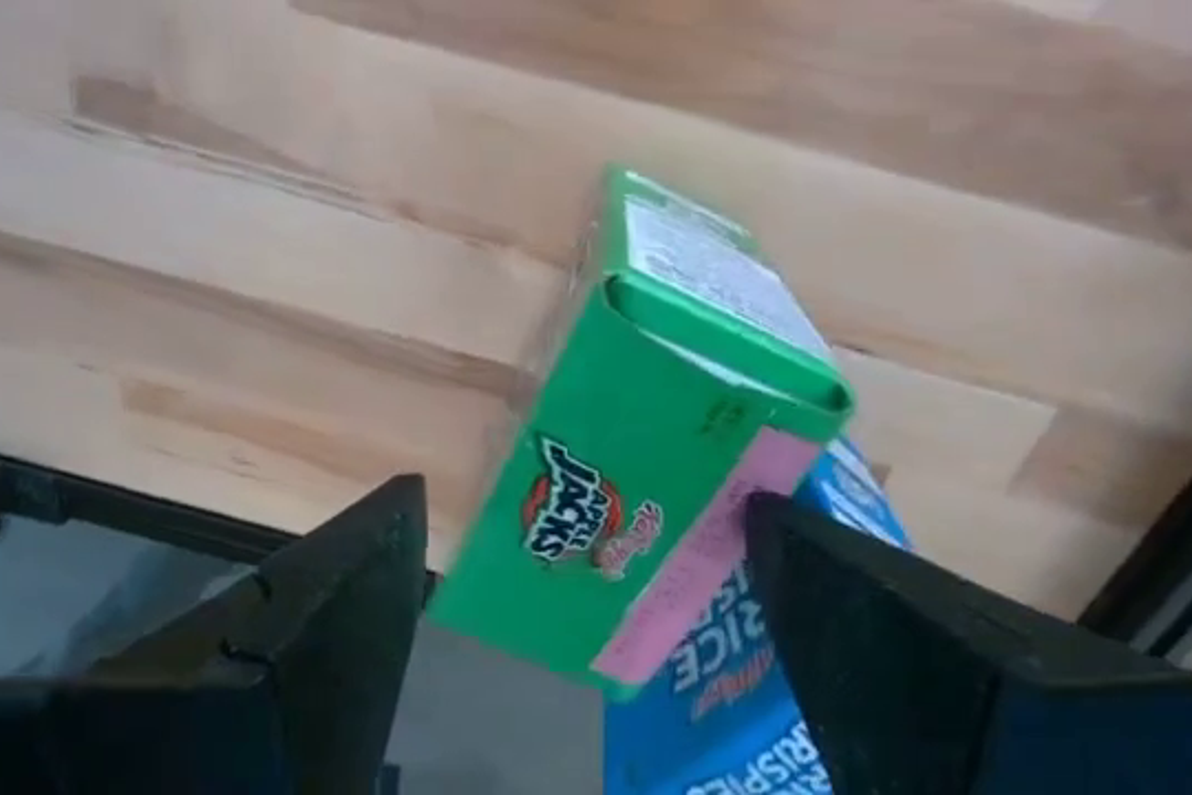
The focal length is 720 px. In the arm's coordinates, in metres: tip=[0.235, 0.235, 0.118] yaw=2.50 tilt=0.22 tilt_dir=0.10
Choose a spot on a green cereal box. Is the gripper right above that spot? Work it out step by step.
Green cereal box: at (694, 400)
Spot straight below the gripper: (595, 506)
Gap right in the image ≈ 0.013 m
Gap up in the image ≈ 0.020 m
Image right, in the arm's axes = (cos(yaw), sin(yaw)) = (cos(2.50), sin(2.50)) = (-0.801, 0.598)
Image up, in the arm's axes = (-sin(yaw), cos(yaw)) = (-0.598, -0.801)
Move = gap right × image right + gap up × image up = 0.013 × (-0.801, 0.598) + 0.020 × (-0.598, -0.801) = (-0.022, -0.008) m
Goal = tip + move = (0.235, 0.235) + (-0.022, -0.008) = (0.213, 0.227) m
Distance to move = √((-0.022)² + (-0.008)²) = 0.023 m
Lined up (within 0.02 m)? 0.023 ≥ 0.02, so no
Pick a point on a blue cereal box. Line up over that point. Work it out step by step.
Blue cereal box: at (707, 736)
Spot straight below the gripper: (595, 506)
Gap right in the image ≈ 0.024 m
Gap up in the image ≈ -0.058 m
Image right, in the arm's axes = (cos(yaw), sin(yaw)) = (cos(2.50), sin(2.50)) = (-0.801, 0.598)
Image up, in the arm's axes = (-sin(yaw), cos(yaw)) = (-0.598, -0.801)
Move = gap right × image right + gap up × image up = 0.024 × (-0.801, 0.598) + (-0.058) × (-0.598, -0.801) = (0.015, 0.061) m
Goal = tip + move = (0.235, 0.235) + (0.015, 0.061) = (0.250, 0.296) m
Distance to move = √(0.015² + 0.061²) = 0.063 m
Lined up before the move (within 0.02 m)? 0.063 ≥ 0.02, so no
